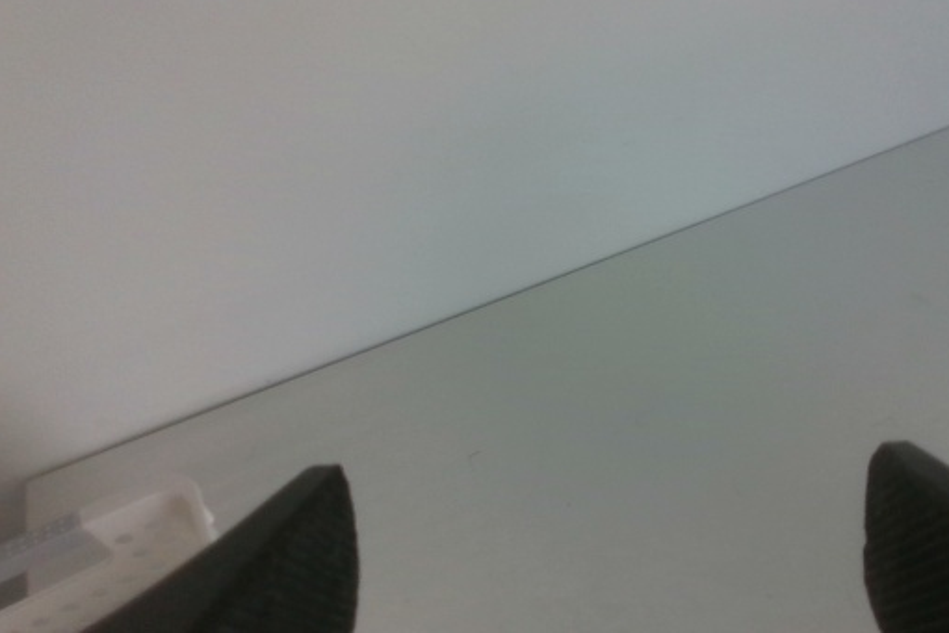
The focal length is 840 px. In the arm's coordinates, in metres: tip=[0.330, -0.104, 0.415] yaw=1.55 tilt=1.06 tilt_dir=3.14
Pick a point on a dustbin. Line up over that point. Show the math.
Dustbin: at (108, 529)
Where the gripper would land: below the image
Error right in the image: about -0.253 m
Error up in the image: about 0.131 m
Image right, in the arm's axes = (cos(yaw), sin(yaw)) = (cos(1.55), sin(1.55)) = (0.021, 1.000)
Image up, in the arm's axes = (-sin(yaw), cos(yaw)) = (-1.000, 0.021)
Move = error right * image right + error up * image up = -0.253 * (0.021, 1.000) + 0.131 * (-1.000, 0.021) = (-0.136, -0.250) m
Target = tip + move = (0.330, -0.104) + (-0.136, -0.250) = (0.194, -0.354) m
Distance to move = sqrt((-0.136)^2 + (-0.250)^2) = 0.285 m
Lined up before moving (within 0.02 m)? 0.285 >= 0.02, so no
